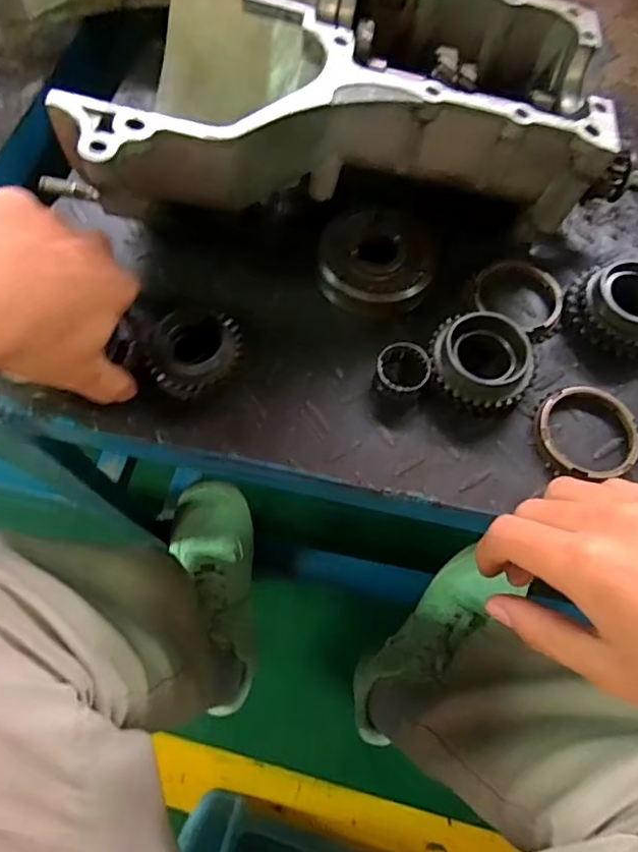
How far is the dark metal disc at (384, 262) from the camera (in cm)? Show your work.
Endpoints: (316, 262), (437, 262)
Physical size: about 8.3 cm
Size in the image = 437 - 316 = 121 px
Focal length: about 580 px
Distance = focal length * physical size / size in the image = 580 * 8.3 / 121 = 39.8 cm
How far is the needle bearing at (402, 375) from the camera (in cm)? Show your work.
Endpoints: (402, 341), (402, 402)
Physical size: about 3.8 cm
Size in the image = 402 - 341 = 61 px
Distance = focal length * physical size / size in the image = 580 * 3.8 / 61 = 36.1 cm
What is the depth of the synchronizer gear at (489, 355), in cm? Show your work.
Endpoints: (431, 361), (535, 361)
Physical size: about 6.5 cm
Size in the image = 535 - 431 = 104 px
Distance = focal length * physical size / size in the image = 580 * 6.5 / 104 = 36.2 cm
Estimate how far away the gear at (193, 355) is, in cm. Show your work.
Endpoints: (144, 353), (242, 353)
Physical size: about 6.0 cm
Size in the image = 242 - 144 = 98 px
Distance = focal length * physical size / size in the image = 580 * 6.0 / 98 = 35.5 cm
